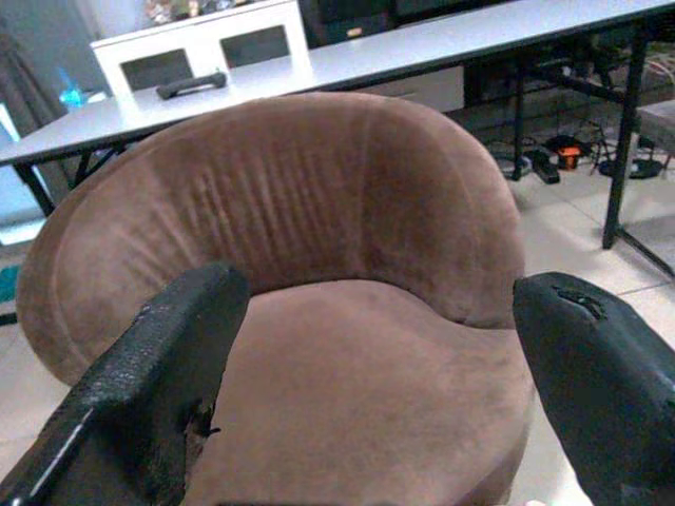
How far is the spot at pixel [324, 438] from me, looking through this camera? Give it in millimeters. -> 571 mm or so.
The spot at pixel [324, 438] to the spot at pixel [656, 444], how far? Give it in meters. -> Around 0.541 m, point to point.
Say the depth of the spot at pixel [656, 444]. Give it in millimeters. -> About 79 mm.
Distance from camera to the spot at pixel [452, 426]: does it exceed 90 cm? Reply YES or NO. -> NO
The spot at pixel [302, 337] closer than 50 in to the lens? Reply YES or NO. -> YES
